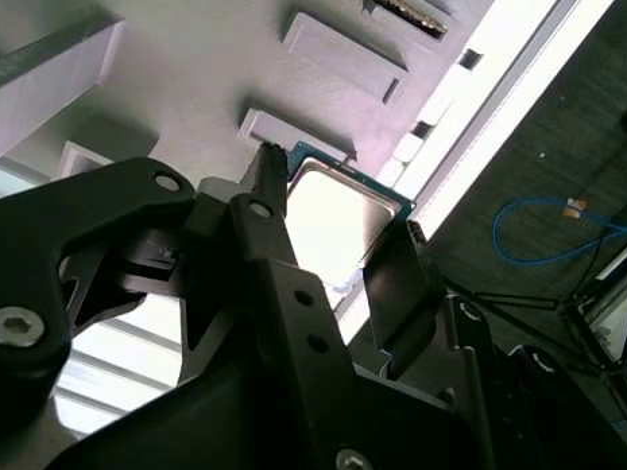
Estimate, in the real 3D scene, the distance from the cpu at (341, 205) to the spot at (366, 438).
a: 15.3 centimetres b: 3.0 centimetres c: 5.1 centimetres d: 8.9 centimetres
d: 8.9 centimetres
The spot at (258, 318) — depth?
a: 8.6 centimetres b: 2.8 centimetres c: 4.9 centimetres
a: 8.6 centimetres
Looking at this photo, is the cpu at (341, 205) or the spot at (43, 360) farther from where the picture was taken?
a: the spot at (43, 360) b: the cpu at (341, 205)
b: the cpu at (341, 205)
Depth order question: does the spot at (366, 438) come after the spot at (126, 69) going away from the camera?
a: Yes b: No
b: No
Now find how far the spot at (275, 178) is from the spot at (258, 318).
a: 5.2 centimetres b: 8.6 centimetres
a: 5.2 centimetres
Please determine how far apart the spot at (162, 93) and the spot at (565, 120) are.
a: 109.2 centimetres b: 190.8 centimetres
a: 109.2 centimetres
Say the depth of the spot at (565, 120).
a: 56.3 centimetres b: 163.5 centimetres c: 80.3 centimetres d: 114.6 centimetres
d: 114.6 centimetres
